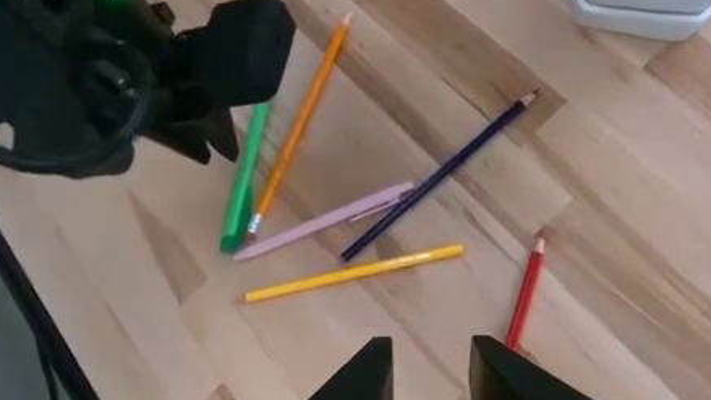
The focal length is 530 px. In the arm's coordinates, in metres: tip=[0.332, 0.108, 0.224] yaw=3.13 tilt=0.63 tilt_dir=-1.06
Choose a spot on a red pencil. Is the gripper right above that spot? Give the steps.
Red pencil: at (536, 253)
Spot straight below the gripper: (532, 361)
Error right in the image ≈ 0.006 m
Error up in the image ≈ 0.067 m
Image right, in the arm's axes = (cos(yaw), sin(yaw)) = (cos(3.13), sin(3.13)) = (-1.000, 0.012)
Image up, in the arm's axes = (-sin(yaw), cos(yaw)) = (-0.012, -1.000)
Move = error right * image right + error up * image up = 0.006 * (-1.000, 0.012) + 0.067 * (-0.012, -1.000) = (-0.007, -0.067) m
New position = tip + move = (0.332, 0.108) + (-0.007, -0.067) = (0.325, 0.041) m
Distance to move = sqrt((-0.007)^2 + (-0.067)^2) = 0.067 m
Lined up (within 0.02 m)? 0.067 >= 0.02, so no
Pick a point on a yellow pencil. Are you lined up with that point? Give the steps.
Yellow pencil: at (447, 251)
Spot straight below the gripper: (532, 361)
Error right in the image ≈ -0.050 m
Error up in the image ≈ 0.071 m
Image right, in the arm's axes = (cos(yaw), sin(yaw)) = (cos(3.13), sin(3.13)) = (-1.000, 0.012)
Image up, in the arm's axes = (-sin(yaw), cos(yaw)) = (-0.012, -1.000)
Move = error right * image right + error up * image up = -0.050 * (-1.000, 0.012) + 0.071 * (-0.012, -1.000) = (0.049, -0.072) m
New position = tip + move = (0.332, 0.108) + (0.049, -0.072) = (0.381, 0.036) m
Distance to move = sqrt(0.049^2 + (-0.072)^2) = 0.087 m
Lined up (within 0.02 m)? 0.087 >= 0.02, so no
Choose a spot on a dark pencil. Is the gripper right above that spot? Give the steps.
Dark pencil: at (509, 115)
Spot straight below the gripper: (532, 361)
Error right in the image ≈ -0.007 m
Error up in the image ≈ 0.161 m
Image right, in the arm's axes = (cos(yaw), sin(yaw)) = (cos(3.13), sin(3.13)) = (-1.000, 0.012)
Image up, in the arm's axes = (-sin(yaw), cos(yaw)) = (-0.012, -1.000)
Move = error right * image right + error up * image up = -0.007 * (-1.000, 0.012) + 0.161 * (-0.012, -1.000) = (0.005, -0.161) m
New position = tip + move = (0.332, 0.108) + (0.005, -0.161) = (0.337, -0.053) m
Distance to move = sqrt(0.005^2 + (-0.161)^2) = 0.161 m
Lined up (within 0.02 m)? 0.161 >= 0.02, so no
